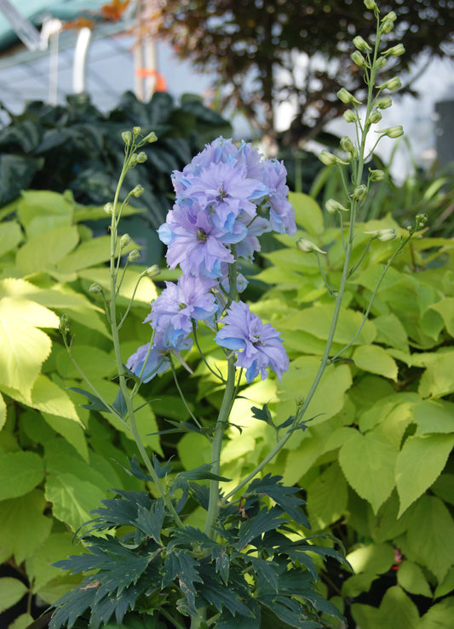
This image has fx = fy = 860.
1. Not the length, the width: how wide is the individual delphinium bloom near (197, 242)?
Approx. 6.4 centimetres.
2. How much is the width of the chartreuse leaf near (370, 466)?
Approx. 5.8 centimetres.
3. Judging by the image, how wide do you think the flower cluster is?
Approx. 10.4 centimetres.
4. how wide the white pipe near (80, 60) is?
Approx. 4.7 centimetres.
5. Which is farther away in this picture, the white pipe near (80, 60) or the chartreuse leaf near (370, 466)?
The white pipe.
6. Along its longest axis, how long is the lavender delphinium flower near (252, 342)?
Approx. 6.8 centimetres.
